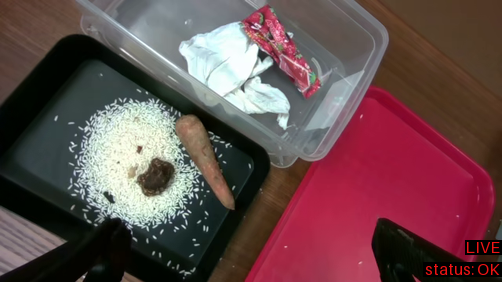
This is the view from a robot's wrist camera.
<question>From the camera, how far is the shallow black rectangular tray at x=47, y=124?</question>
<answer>Estimated at 286 mm.</answer>
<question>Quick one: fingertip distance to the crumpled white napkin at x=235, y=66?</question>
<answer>roughly 266 mm</answer>
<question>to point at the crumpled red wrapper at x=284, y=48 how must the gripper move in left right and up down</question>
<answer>Translate 44 mm right and 35 mm up.</answer>
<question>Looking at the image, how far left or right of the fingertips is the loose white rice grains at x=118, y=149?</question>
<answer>158 mm left to line up with the loose white rice grains at x=118, y=149.</answer>
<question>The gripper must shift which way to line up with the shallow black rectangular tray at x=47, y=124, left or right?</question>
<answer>Left for the shallow black rectangular tray at x=47, y=124.</answer>
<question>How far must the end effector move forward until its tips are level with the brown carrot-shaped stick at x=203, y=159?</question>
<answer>Approximately 187 mm.</answer>
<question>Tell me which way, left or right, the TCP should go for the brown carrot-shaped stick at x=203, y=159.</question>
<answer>Confirmed: left.</answer>
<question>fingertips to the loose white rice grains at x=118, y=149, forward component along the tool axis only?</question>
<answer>About 194 mm along the axis.</answer>
